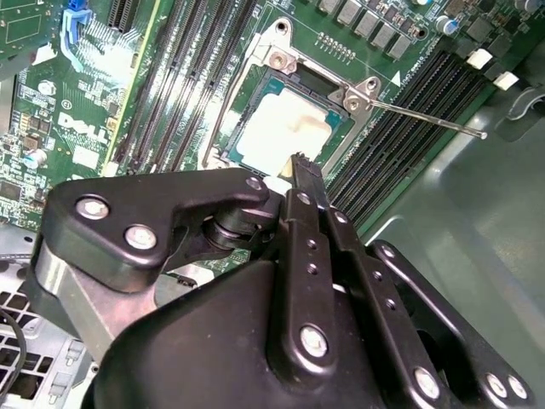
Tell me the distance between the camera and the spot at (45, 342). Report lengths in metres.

Around 0.24 m.

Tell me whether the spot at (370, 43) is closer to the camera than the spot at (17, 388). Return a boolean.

True

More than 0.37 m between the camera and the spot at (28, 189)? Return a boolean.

False

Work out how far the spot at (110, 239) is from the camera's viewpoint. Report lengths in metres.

I'd estimate 0.07 m.

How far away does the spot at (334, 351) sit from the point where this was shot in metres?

Roughly 0.06 m.

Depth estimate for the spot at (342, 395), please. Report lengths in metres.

About 0.06 m from the camera.

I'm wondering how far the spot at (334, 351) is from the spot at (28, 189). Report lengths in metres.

About 0.22 m.

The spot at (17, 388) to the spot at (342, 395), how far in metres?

approx 0.24 m

